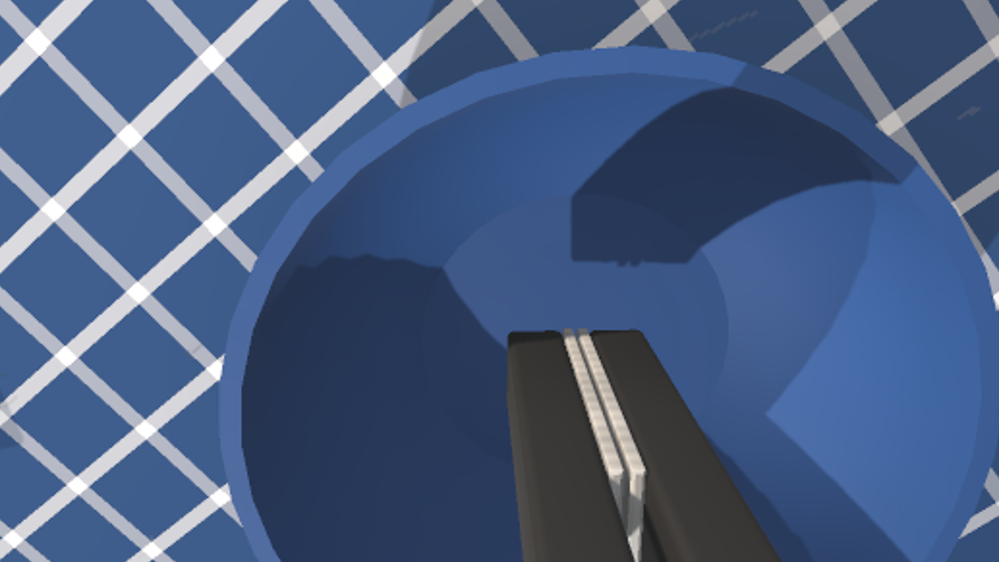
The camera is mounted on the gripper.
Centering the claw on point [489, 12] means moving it 1 inch to the left and 2 inches up.
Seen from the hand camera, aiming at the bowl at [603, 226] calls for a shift up.
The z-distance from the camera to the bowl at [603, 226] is 5 inches.
